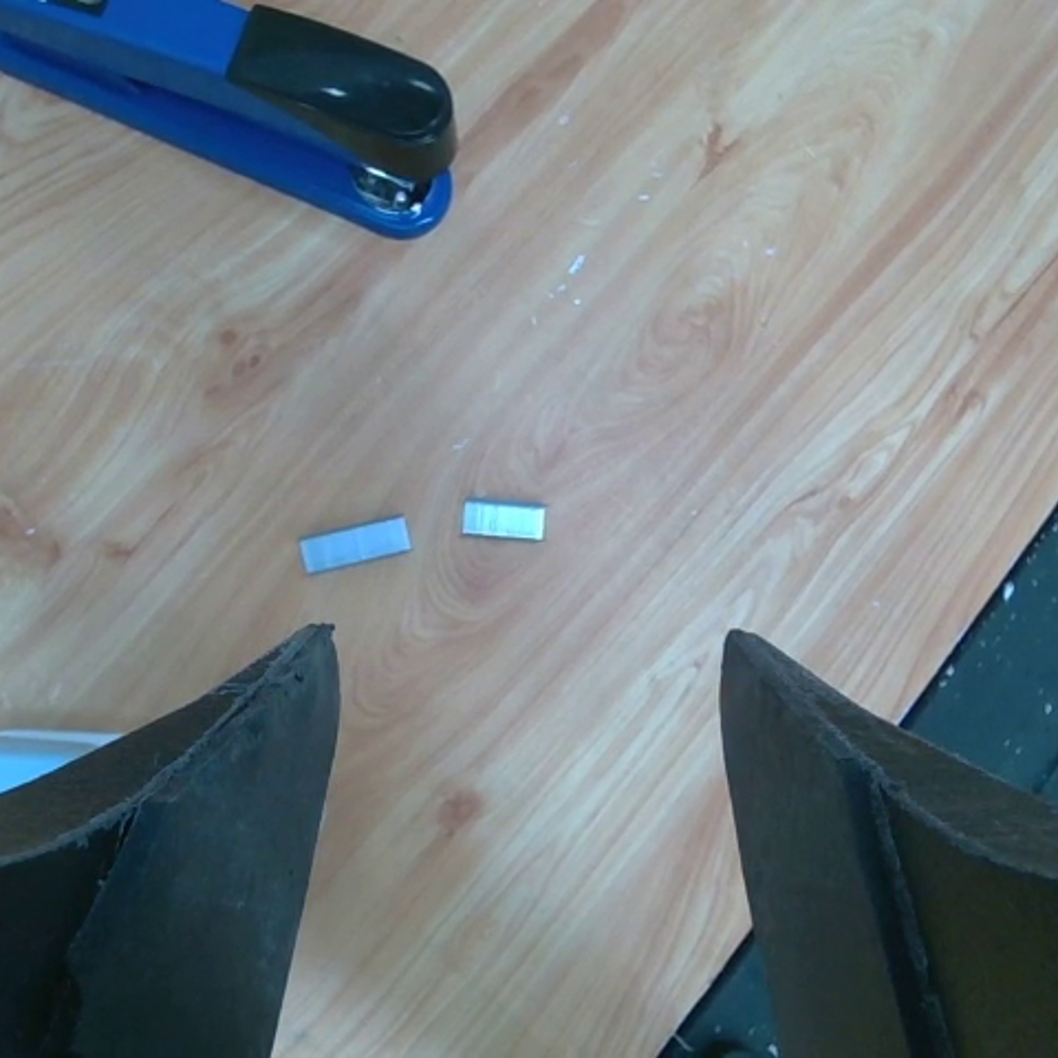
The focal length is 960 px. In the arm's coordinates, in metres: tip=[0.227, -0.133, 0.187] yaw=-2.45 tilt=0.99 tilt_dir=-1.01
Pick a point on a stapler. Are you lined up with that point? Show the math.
Stapler: at (274, 93)
Where the gripper would land if lowered vertically: (416, 631)
Gap right in the image ≈ -0.050 m
Gap up in the image ≈ 0.153 m
Image right, in the arm's axes = (cos(yaw), sin(yaw)) = (cos(-2.45), sin(-2.45)) = (-0.770, -0.638)
Image up, in the arm's axes = (-sin(yaw), cos(yaw)) = (0.638, -0.770)
Move = gap right × image right + gap up × image up = -0.050 × (-0.770, -0.638) + 0.153 × (0.638, -0.770) = (0.136, -0.086) m
New position = tip + move = (0.227, -0.133) + (0.136, -0.086) = (0.363, -0.219) m
Length of the move = √(0.136² + (-0.086)²) = 0.161 m
Lined up (within 0.02 m)? 0.161 ≥ 0.02, so no
